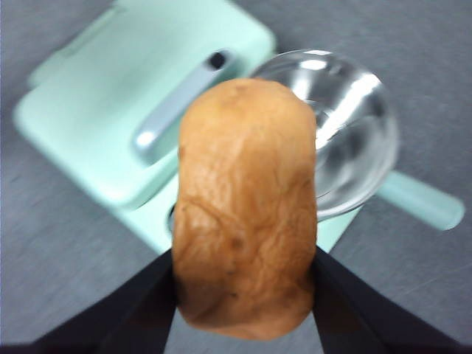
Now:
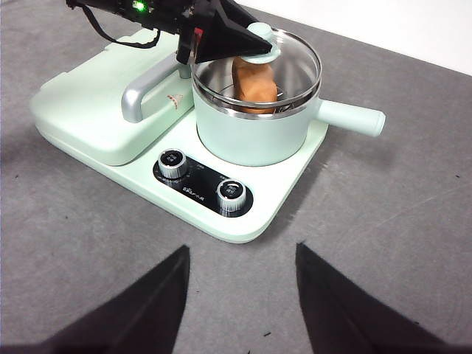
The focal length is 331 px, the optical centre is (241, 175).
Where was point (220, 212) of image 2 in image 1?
hidden
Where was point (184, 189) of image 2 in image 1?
hidden
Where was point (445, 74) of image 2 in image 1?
out of view
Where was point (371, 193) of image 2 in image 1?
[414, 249]
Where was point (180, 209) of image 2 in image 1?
hidden
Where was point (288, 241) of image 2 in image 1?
hidden
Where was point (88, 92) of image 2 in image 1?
[87, 102]
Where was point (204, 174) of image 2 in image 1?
hidden
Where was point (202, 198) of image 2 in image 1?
hidden
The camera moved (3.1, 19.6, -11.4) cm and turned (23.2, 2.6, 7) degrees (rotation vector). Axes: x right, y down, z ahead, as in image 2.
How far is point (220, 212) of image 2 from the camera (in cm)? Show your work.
Match in image 1: hidden, so can't triangulate
Depth ≈ 37.5 cm
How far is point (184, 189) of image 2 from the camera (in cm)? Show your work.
Match in image 1: hidden, so can't triangulate
Depth ≈ 39.3 cm
